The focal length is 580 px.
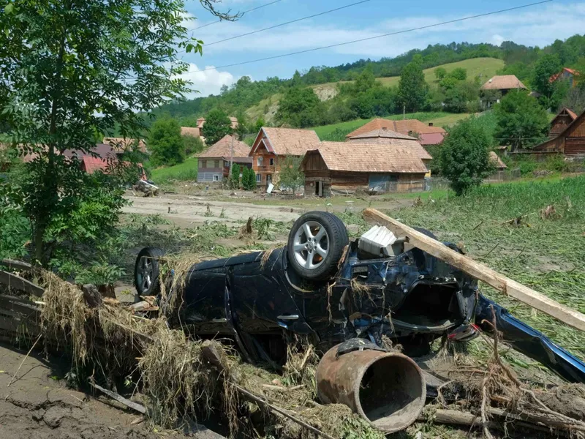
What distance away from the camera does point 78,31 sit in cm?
1057

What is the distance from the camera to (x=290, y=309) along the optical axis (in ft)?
18.8

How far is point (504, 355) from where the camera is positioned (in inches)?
277

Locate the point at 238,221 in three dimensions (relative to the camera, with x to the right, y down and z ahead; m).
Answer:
(-2.41, 0.08, 25.59)

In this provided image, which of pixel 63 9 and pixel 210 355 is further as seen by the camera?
pixel 63 9

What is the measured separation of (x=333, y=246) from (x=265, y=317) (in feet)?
4.30

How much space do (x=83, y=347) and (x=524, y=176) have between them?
6555cm

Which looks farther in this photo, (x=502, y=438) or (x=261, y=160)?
(x=261, y=160)

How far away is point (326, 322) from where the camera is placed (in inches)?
214

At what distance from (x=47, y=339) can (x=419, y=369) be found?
198 inches

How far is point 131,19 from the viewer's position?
38.2 feet

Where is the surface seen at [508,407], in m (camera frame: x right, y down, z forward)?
(1.77, 1.54, 4.74)

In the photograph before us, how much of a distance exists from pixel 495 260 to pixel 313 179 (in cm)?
4718

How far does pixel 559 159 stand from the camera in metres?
66.1

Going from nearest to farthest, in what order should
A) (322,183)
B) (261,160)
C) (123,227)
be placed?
1. (123,227)
2. (322,183)
3. (261,160)

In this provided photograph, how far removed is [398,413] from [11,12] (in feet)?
30.1

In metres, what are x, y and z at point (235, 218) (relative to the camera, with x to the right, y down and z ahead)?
(-2.80, -0.05, 28.59)

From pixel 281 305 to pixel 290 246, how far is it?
0.64 metres

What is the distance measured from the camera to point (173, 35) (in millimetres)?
12305

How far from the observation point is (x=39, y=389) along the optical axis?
700 centimetres

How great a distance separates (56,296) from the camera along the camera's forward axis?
7.00 metres

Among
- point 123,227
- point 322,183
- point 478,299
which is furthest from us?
point 322,183

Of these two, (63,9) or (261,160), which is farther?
(261,160)
